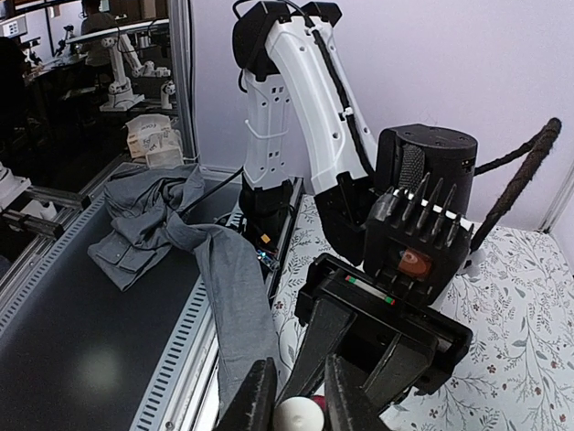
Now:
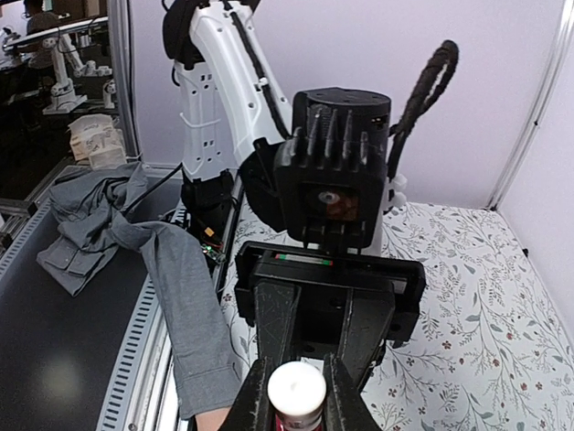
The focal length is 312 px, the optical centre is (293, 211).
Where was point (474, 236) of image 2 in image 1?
[526, 259]
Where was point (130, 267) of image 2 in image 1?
[182, 267]
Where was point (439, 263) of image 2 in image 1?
[490, 284]
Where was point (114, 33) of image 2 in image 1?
[175, 35]
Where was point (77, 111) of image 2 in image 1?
[134, 109]
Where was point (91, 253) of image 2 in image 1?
[144, 251]
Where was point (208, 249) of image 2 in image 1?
[263, 255]
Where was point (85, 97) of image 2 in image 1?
[142, 96]
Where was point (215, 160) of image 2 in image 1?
[278, 170]
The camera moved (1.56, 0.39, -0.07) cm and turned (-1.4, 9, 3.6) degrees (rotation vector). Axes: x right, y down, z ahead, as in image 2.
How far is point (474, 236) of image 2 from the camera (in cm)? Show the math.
Match in image 1: (526, 259)
Lens distortion: too large to triangulate
Estimated depth ≈ 67.1 cm
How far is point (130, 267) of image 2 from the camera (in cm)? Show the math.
Match in image 1: (182, 267)
Lens distortion: too large to triangulate
Estimated depth ≈ 50.6 cm
